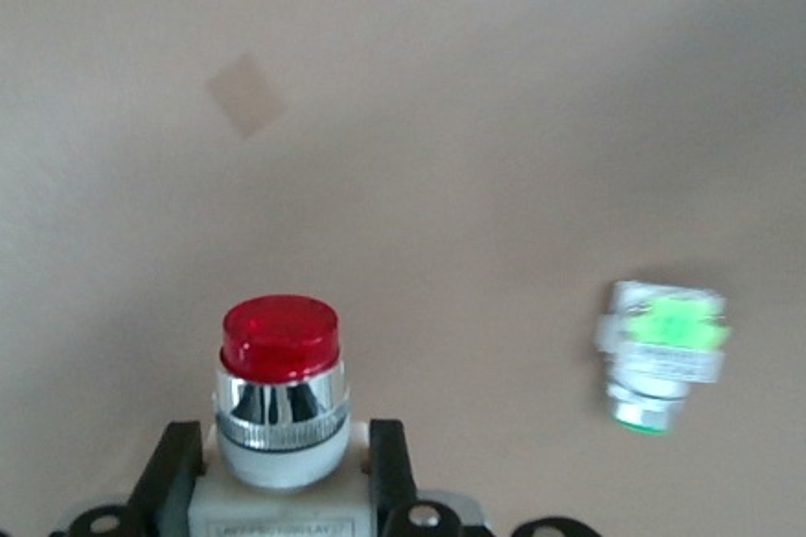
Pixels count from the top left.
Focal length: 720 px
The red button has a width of 0.9 inches.
